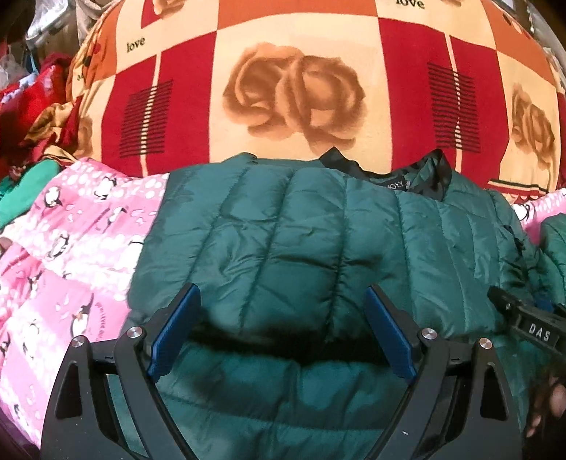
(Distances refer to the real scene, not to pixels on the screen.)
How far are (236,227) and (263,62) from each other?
0.263m

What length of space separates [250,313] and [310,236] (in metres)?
0.066

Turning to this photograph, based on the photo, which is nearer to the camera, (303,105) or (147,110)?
(303,105)

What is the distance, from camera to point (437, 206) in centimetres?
18.5

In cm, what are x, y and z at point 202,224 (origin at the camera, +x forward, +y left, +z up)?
(16.2, 6.1, 0.4)

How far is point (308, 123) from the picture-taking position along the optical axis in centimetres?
28.1

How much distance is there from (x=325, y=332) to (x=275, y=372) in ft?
0.122

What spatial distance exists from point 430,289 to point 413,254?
29 millimetres

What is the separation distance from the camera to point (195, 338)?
0.395ft

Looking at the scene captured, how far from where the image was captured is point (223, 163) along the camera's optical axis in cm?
22.9

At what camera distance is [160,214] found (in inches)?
6.56

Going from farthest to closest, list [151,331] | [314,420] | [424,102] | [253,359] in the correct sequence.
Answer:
[424,102] > [253,359] > [314,420] > [151,331]

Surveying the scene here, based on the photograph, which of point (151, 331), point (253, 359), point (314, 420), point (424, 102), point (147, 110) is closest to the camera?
point (151, 331)

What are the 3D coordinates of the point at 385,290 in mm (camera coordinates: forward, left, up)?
(124, -63, -37)

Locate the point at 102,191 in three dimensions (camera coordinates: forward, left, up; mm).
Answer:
(293, 313, 67)

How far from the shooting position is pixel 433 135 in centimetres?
25.5

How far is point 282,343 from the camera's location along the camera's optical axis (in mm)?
118

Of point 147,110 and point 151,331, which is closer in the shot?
point 151,331

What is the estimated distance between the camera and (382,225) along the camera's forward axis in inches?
6.31

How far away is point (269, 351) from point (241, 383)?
26 millimetres

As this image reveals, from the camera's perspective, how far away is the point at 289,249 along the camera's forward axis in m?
0.146

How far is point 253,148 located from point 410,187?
214 mm
